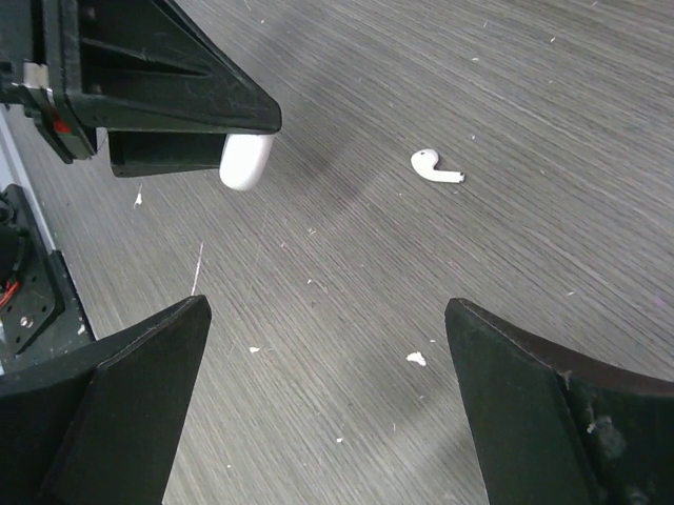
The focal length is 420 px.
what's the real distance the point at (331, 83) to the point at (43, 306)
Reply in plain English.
I get 31.7 centimeters.
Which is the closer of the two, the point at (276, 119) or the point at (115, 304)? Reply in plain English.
Going with the point at (276, 119).
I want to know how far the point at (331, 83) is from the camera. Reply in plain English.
Close to 30.0 centimeters.
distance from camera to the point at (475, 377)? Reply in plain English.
About 12.0 centimeters from the camera.
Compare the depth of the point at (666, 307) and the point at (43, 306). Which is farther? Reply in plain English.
It would be the point at (43, 306).
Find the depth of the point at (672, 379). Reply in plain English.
Depth: 17.2 centimeters.
